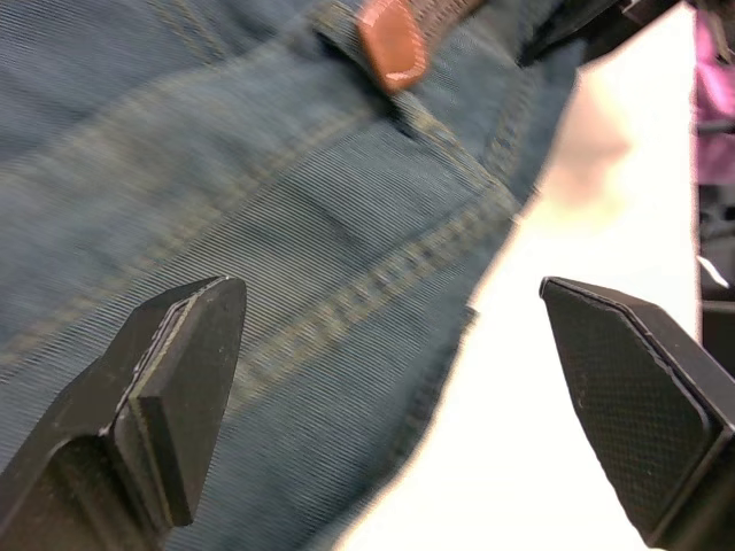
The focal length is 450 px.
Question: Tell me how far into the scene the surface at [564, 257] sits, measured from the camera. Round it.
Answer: 19 cm.

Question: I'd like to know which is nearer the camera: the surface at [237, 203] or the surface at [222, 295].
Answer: The surface at [222, 295].

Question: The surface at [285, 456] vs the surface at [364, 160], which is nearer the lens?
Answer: The closer one is the surface at [285, 456].

